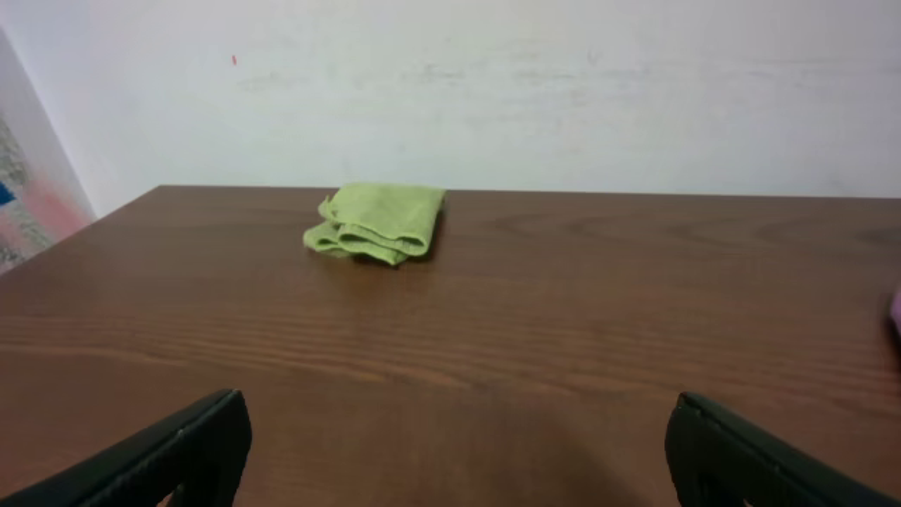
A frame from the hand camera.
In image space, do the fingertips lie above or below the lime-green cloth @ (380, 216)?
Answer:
The fingertips appear below the lime-green cloth @ (380, 216) in the picture.
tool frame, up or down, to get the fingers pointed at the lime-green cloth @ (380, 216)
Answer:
Shift down.
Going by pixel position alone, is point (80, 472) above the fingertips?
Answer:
No.
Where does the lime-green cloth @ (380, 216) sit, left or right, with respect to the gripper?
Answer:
Left.
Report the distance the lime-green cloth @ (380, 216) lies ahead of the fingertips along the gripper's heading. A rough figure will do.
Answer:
The lime-green cloth @ (380, 216): 38 cm.
